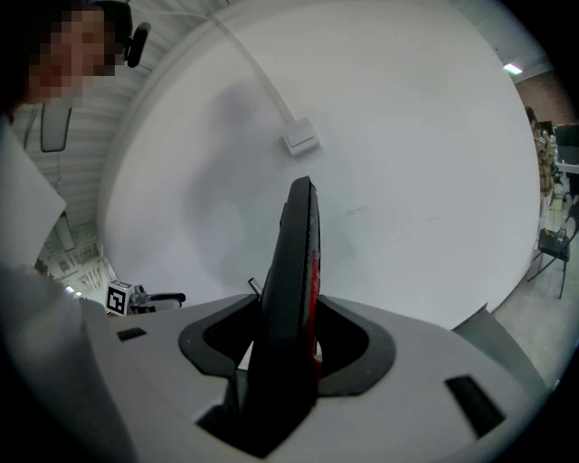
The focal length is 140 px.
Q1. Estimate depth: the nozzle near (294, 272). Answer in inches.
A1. 3.7 inches.

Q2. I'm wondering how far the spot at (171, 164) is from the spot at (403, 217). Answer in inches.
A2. 39.4 inches.

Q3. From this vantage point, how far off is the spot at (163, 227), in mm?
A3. 608 millimetres.

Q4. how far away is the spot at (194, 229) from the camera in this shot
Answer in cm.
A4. 55.8 centimetres.

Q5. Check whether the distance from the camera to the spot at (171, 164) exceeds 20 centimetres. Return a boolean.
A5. True

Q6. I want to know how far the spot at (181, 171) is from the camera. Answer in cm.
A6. 49.4 centimetres.

